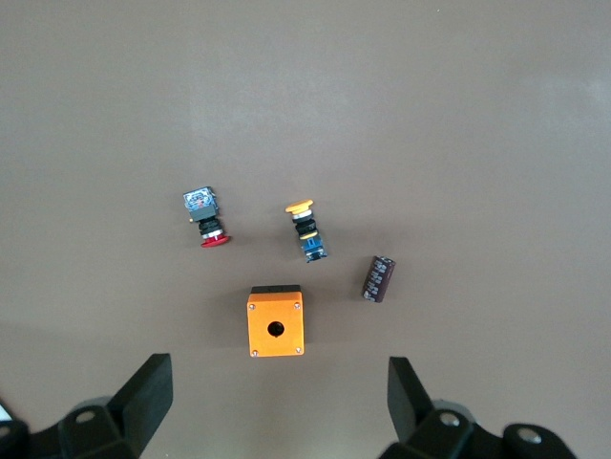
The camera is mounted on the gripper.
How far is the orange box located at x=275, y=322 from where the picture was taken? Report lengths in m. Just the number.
0.506
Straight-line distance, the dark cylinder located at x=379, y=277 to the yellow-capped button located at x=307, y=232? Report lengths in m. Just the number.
0.121
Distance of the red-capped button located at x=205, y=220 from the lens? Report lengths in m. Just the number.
0.493
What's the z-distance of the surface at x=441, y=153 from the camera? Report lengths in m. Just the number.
0.515
